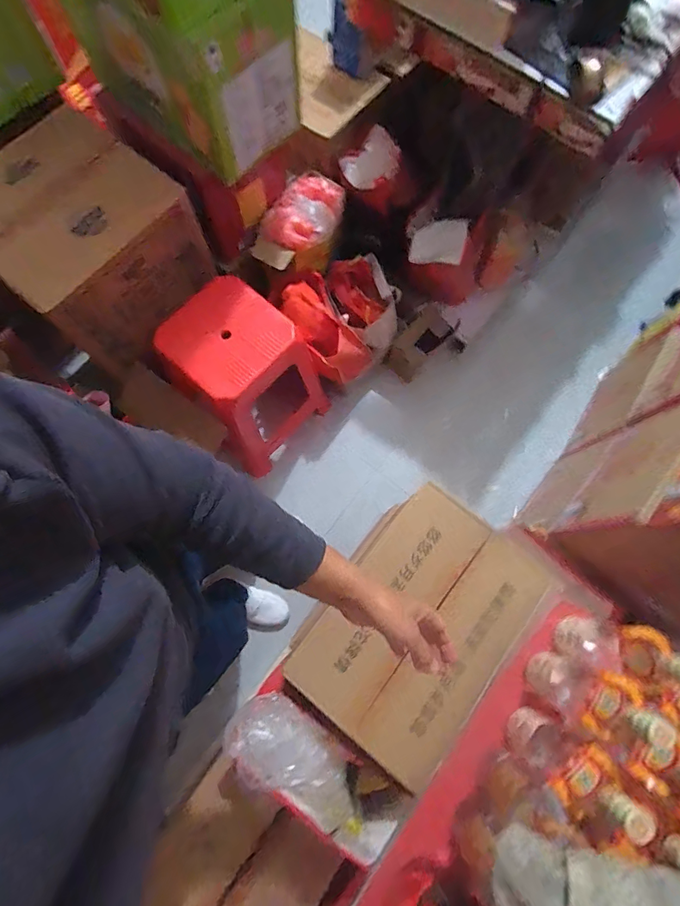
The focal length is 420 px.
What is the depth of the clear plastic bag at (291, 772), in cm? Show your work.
Edge pixels: (228, 723), (358, 829)
Physical size ≈ 29.8 cm
Size in the image = √((358 - 228)² + (829 - 723)²) = 168 px
Depth = focal length · physical size / size in the image = 420 · 29.8 / 168 = 74.5 cm
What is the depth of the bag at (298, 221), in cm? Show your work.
Edge pixels: (315, 172), (279, 271)
Physical size ≈ 29.5 cm
Size in the image = √((315 - 279)² + (271 - 172)²) = 105 px
Depth = focal length · physical size / size in the image = 420 · 29.5 / 105 = 118.0 cm
